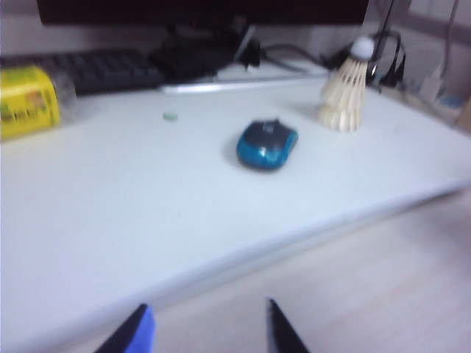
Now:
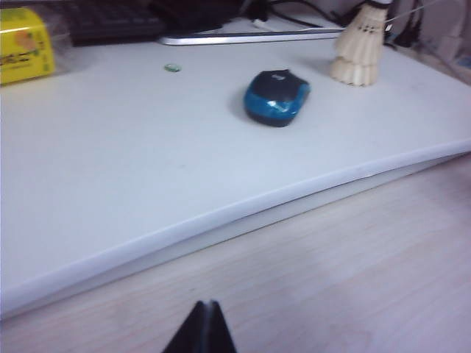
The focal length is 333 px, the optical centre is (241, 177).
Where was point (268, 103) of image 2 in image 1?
[259, 153]
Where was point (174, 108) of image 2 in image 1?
[171, 157]
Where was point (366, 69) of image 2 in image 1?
[351, 116]
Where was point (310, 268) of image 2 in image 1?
[300, 311]
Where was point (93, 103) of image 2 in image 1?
[96, 154]
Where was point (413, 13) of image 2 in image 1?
[396, 55]
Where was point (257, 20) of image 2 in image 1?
[250, 67]
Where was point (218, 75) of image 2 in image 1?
[213, 122]
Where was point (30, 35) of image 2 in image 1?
[39, 93]
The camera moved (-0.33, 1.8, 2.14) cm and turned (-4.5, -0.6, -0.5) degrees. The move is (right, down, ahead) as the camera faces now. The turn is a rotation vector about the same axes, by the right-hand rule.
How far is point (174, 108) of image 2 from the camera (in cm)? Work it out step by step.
Match in image 1: (171, 157)
Lens distortion: small
Without the rotation = (171, 157) rotated by (4.5, 0.6, 0.5) degrees = (174, 130)
Parallax in y = 130 - 108 = 22 px
Pixels from centre = 130 - 177 = -47 px
Depth = (focal length * move down - pixels from centre * move ahead) / parallax = (333 * 1.8 - (-47) * 2.14) / 22 = (599.4 - (-100.58)) / 22 = 699.98 / 22 = 31.8 cm
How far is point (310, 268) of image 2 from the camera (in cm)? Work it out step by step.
Match in image 1: (300, 311)
Lens distortion: small
Without the rotation = (300, 311) rotated by (4.5, 0.6, 0.5) degrees = (301, 282)
Parallax in y = 282 - 268 = 14 px
Pixels from centre = 282 - 177 = 105 px
Depth = (focal length * move down - pixels from centre * move ahead) / parallax = (333 * 1.8 - 105 * 2.14) / 14 = (599.4 - 224.7) / 14 = 374.7 / 14 = 26.8 cm
